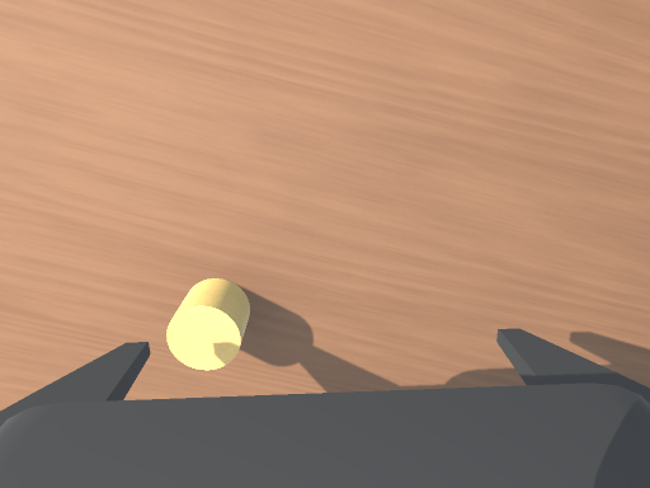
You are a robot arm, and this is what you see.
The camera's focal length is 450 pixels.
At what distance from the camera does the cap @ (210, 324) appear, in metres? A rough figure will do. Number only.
0.14

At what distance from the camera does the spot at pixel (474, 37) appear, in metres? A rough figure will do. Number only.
0.13

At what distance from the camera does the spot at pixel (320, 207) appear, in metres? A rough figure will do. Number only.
0.15

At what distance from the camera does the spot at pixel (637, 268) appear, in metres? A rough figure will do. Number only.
0.16

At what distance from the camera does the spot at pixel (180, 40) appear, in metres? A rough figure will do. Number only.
0.13

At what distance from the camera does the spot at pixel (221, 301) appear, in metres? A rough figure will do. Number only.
0.14

